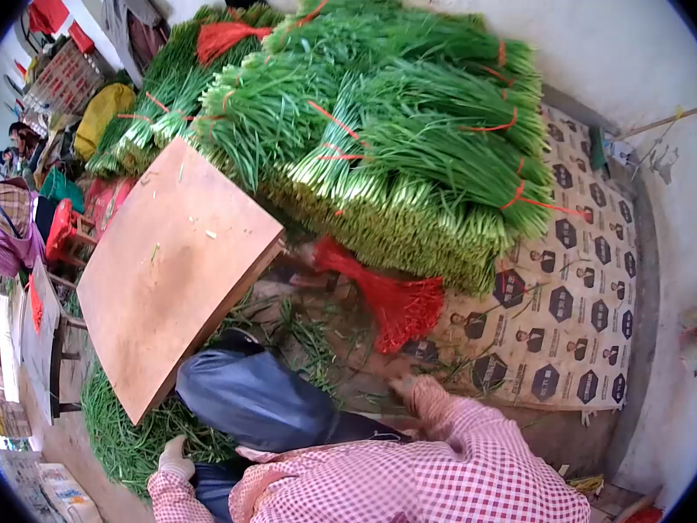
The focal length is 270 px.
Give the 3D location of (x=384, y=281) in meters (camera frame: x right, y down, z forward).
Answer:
(0.101, 0.056, 0.755)

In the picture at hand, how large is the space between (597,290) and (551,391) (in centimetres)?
45.0

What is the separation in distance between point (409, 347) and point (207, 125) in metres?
0.930

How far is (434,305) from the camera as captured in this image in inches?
27.67

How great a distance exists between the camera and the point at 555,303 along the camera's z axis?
72.4cm

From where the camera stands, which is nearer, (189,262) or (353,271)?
(189,262)

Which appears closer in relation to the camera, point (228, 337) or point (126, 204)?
point (126, 204)

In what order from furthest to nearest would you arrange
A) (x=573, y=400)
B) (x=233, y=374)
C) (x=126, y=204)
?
(x=573, y=400) > (x=126, y=204) > (x=233, y=374)

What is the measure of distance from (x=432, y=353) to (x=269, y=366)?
19.83 inches

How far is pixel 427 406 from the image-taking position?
445 mm

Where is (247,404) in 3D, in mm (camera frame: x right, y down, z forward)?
(-155, 220, 348)

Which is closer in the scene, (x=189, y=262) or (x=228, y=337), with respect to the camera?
(x=189, y=262)

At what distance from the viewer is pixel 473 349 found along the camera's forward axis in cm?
73.1

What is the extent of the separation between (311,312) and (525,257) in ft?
2.449

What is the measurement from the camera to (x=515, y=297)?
747 mm

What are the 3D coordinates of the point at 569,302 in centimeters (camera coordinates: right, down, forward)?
(79.7, 15.2, 71.1)

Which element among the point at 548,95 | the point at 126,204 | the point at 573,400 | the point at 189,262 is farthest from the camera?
the point at 548,95

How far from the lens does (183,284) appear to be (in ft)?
1.490

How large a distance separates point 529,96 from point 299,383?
0.946 metres

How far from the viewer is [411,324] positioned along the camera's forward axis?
2.267 feet

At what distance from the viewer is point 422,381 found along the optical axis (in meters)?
0.507

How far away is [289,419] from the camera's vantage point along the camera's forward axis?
0.344m

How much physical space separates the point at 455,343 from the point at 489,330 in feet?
0.399
